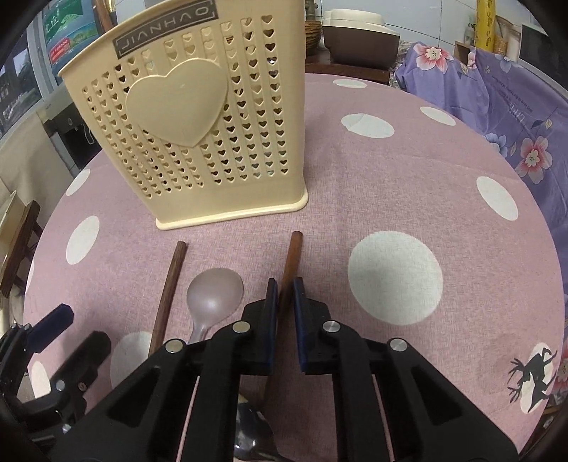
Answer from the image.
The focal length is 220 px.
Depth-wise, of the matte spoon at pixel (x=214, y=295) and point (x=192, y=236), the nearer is the matte spoon at pixel (x=214, y=295).
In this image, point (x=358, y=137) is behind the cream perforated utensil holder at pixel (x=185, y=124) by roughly 126 mm.
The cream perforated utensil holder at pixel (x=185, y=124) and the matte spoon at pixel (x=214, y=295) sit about 101 mm from each other.
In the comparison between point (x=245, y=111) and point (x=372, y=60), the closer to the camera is point (x=245, y=111).
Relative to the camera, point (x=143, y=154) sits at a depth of 109 mm.
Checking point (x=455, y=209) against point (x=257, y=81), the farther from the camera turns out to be point (x=455, y=209).
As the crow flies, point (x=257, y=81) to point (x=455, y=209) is 189 mm.
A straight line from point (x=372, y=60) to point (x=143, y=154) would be 644 mm long.
